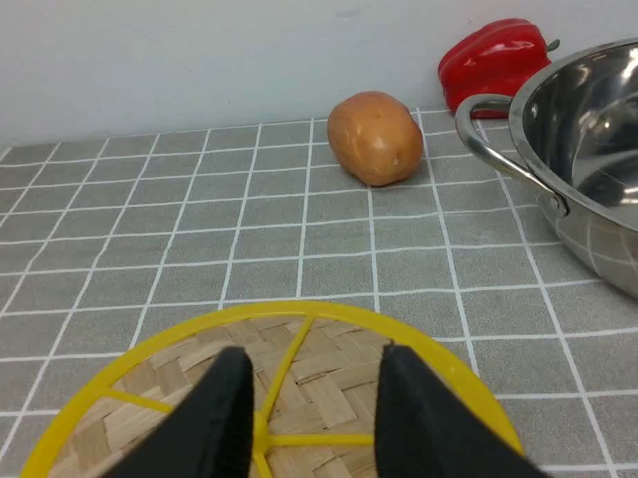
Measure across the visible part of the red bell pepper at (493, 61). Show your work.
Actual size ≈ 10.3 cm
Edge pixels: (439, 79), (557, 42)
Size in pixels = √((557 − 439)² + (79 − 42)²) = 124 px
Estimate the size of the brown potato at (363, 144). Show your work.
Actual size ≈ 6.0 cm
Edge pixels: (336, 158), (413, 120)
Size in pixels = √((413 − 336)² + (158 − 120)²) = 86 px
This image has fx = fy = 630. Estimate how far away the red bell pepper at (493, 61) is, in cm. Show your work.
Depth = focal length × actual size ÷ size in pixels = 630 × 10.3 ÷ 124 = 52.3 cm
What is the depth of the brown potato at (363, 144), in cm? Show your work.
Depth = focal length × actual size ÷ size in pixels = 630 × 6.0 ÷ 86 = 44.0 cm
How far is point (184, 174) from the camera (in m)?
0.513
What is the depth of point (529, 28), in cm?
47.6
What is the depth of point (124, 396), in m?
0.280
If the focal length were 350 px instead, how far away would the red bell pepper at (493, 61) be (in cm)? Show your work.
Depth = focal length × actual size ÷ size in pixels = 350 × 10.3 ÷ 124 = 29.1 cm
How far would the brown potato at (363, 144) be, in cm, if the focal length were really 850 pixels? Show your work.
Depth = focal length × actual size ÷ size in pixels = 850 × 6.0 ÷ 86 = 59.3 cm
